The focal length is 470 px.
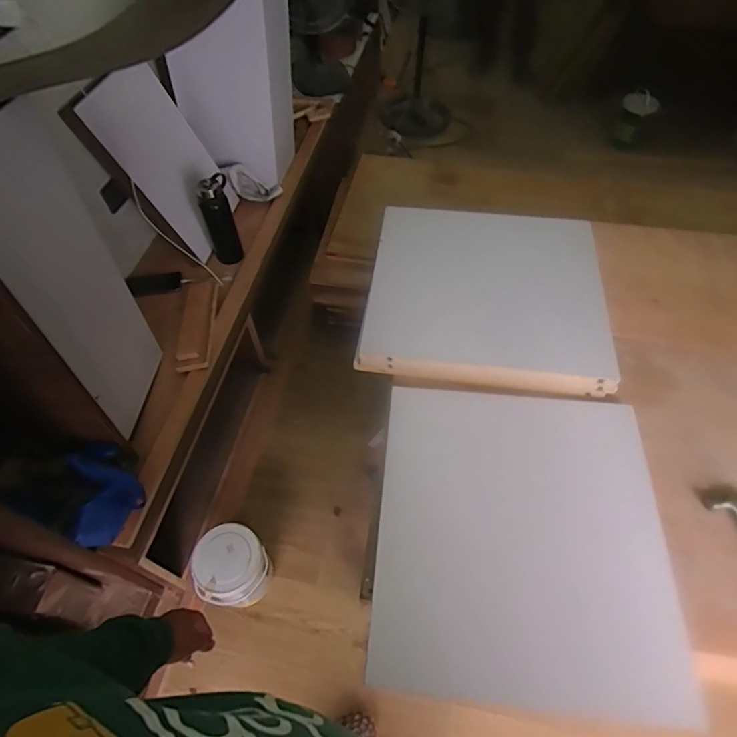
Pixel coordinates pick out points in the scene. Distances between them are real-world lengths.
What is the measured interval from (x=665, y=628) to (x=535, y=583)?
0.610 feet

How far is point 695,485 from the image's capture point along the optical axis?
826mm

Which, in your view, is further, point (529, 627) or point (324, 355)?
point (324, 355)

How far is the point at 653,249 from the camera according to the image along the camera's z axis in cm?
113.5

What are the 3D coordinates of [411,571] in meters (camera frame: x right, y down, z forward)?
(0.073, 0.343, 0.801)

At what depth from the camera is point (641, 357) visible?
0.98 metres

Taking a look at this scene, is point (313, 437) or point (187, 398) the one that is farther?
point (313, 437)

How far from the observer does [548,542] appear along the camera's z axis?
800 millimetres

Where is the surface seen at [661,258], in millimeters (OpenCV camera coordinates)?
(694, -260, 1121)

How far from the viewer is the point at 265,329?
5.675 ft

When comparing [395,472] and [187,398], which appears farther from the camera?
[187,398]

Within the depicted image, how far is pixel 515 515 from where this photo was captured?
835 mm

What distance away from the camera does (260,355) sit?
158.3 centimetres

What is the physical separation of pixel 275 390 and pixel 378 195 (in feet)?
2.63

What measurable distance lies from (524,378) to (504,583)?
1.234 feet

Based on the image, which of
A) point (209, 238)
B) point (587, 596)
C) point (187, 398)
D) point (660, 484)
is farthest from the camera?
point (209, 238)

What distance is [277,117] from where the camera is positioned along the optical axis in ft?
5.06

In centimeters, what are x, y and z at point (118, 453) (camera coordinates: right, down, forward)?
(-56.4, 19.2, 107.0)

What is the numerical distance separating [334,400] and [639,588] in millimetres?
1113

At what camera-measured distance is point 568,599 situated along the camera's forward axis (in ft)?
2.49

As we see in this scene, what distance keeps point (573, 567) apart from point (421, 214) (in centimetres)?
83.5

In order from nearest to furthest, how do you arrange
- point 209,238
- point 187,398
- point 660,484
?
point 660,484, point 187,398, point 209,238

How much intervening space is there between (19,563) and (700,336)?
1.55 metres
